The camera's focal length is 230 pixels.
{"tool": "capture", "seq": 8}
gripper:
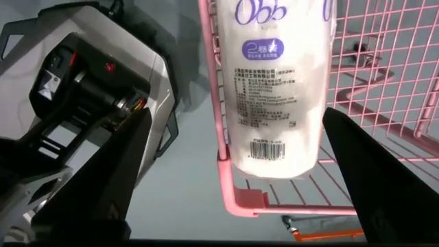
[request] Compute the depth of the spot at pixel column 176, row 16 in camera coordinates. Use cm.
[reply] 81.7
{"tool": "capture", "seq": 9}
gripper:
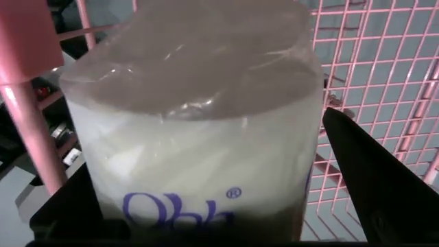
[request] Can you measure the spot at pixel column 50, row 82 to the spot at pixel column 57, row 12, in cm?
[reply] 19.1
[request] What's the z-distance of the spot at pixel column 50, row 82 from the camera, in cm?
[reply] 56.4
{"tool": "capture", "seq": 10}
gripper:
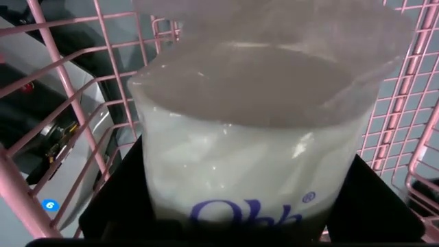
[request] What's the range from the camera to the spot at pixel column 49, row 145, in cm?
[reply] 72.2
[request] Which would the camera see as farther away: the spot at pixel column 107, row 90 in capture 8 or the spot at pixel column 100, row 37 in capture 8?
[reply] spot at pixel column 107, row 90 in capture 8
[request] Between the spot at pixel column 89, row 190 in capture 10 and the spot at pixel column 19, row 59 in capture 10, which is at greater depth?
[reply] spot at pixel column 89, row 190 in capture 10
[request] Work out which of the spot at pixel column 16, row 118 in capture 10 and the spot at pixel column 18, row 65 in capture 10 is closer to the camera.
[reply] spot at pixel column 18, row 65 in capture 10
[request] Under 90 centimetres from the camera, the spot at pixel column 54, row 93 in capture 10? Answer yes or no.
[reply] Yes
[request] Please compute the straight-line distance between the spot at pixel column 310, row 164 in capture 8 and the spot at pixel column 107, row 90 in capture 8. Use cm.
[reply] 72.4
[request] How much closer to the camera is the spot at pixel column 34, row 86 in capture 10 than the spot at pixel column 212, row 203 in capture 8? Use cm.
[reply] 74.4
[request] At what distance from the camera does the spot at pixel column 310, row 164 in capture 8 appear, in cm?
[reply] 19.1
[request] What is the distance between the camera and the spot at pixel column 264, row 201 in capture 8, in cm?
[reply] 26.1
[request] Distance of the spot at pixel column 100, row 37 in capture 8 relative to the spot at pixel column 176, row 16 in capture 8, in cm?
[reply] 29.4
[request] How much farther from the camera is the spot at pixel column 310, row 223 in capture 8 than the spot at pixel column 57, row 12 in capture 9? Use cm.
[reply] 82.6
